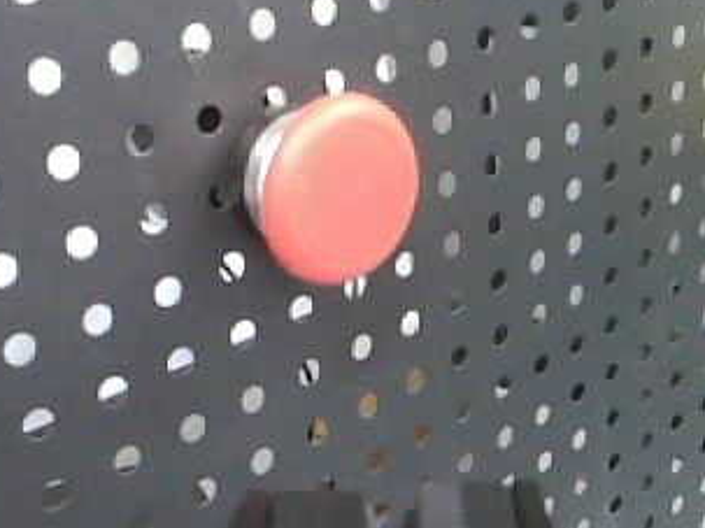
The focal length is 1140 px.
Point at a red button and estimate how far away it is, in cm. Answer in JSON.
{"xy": [338, 184], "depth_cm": 22.7}
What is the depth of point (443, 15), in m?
0.268
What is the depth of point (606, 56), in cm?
31.6
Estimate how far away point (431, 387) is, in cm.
29.4
